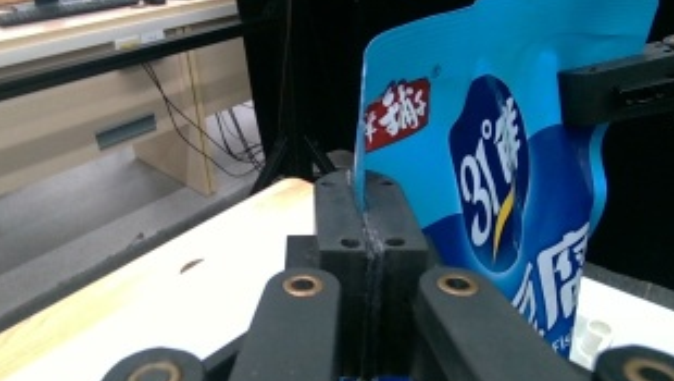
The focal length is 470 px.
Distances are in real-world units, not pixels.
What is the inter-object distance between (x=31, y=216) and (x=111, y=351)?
161.1cm

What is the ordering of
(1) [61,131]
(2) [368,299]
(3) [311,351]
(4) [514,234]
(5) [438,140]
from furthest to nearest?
(1) [61,131] → (4) [514,234] → (5) [438,140] → (2) [368,299] → (3) [311,351]

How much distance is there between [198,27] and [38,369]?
1372 mm

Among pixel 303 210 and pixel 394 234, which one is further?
pixel 303 210

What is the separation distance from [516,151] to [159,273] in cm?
50.7

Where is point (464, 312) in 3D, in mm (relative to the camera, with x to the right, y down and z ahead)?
(18, 17, 67)

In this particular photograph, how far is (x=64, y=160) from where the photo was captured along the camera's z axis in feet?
4.566

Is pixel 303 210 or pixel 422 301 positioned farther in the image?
pixel 303 210

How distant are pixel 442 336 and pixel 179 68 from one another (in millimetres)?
1666

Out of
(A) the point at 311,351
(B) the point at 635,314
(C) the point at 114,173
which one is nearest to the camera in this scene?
(A) the point at 311,351

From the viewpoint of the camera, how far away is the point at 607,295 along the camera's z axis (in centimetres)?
51.0

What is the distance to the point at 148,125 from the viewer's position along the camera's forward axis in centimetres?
157.3

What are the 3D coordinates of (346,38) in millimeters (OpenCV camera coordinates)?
(29, -496, 1534)

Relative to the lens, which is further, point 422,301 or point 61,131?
point 61,131

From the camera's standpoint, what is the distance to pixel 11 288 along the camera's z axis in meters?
1.409

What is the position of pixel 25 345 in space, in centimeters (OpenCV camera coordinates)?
(-33.1, 16.4, 47.8)

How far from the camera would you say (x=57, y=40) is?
1.224 m

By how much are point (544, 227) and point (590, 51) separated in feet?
0.227

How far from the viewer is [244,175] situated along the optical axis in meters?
1.986

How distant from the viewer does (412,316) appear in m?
0.084

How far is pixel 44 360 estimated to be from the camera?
445 millimetres

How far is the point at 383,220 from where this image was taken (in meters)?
0.093

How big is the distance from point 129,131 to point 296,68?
59.6 cm
